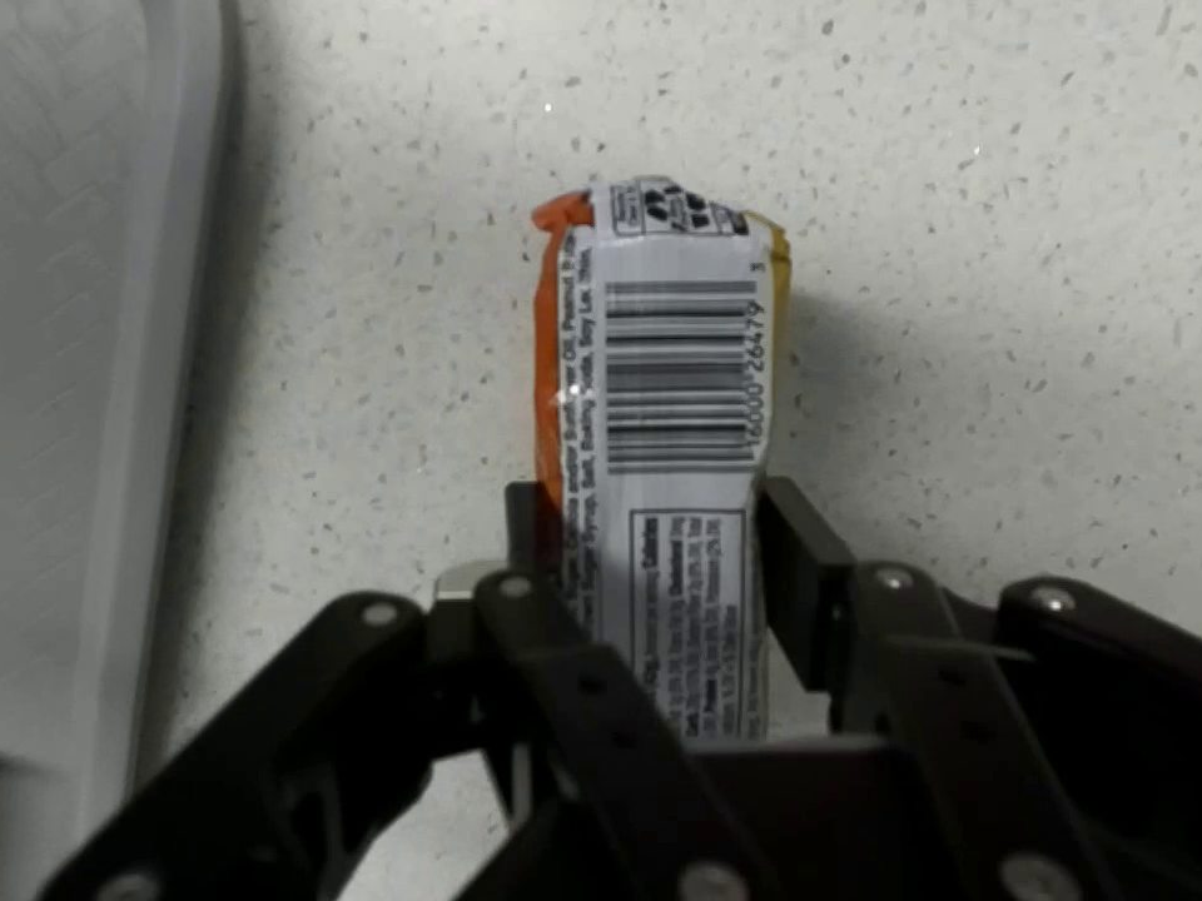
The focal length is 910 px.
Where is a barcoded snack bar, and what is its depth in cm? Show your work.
Location: (662, 283)
Endpoints: (538, 463), (764, 462)
Apparent size = √((764 − 538)² + (463 − 462)²) = 226 px
True size ≈ 3.9 cm
Distance = focal length × true size / apparent size = 910 × 3.9 / 226 = 15.7 cm
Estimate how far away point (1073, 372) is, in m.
0.22
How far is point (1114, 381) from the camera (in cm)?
22.4
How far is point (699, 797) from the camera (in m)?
0.08
